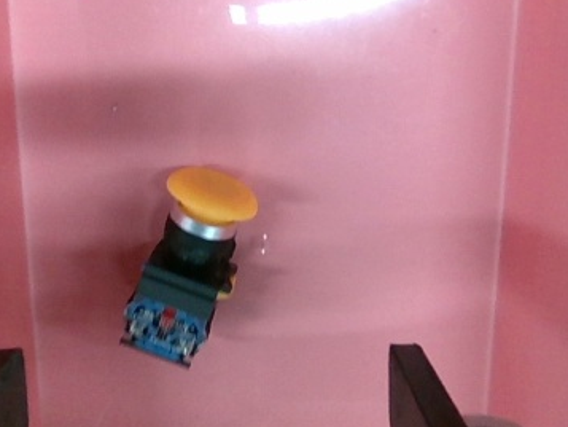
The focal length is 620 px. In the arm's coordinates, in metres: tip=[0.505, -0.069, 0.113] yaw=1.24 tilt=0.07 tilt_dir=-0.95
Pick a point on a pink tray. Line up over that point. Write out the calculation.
Pink tray: at (261, 2)
Going straight down, the gripper lands at: (229, 240)
Offset right in the picture ≈ 0.014 m
Offset up in the picture ≈ 0.096 m
Picture right, in the arm's axes = (cos(yaw), sin(yaw)) = (cos(1.24), sin(1.24)) = (0.325, 0.946)
Picture up, in the arm's axes = (-sin(yaw), cos(yaw)) = (-0.946, 0.325)
Move = offset right * picture right + offset up * picture up = 0.014 * (0.325, 0.946) + 0.096 * (-0.946, 0.325) = (-0.086, 0.044) m
New position = tip + move = (0.505, -0.069) + (-0.086, 0.044) = (0.419, -0.025) m
Length of the move = sqrt((-0.086)^2 + 0.044^2) = 0.097 m
Already lined up (within 0.02 m)? 0.097 >= 0.02, so no
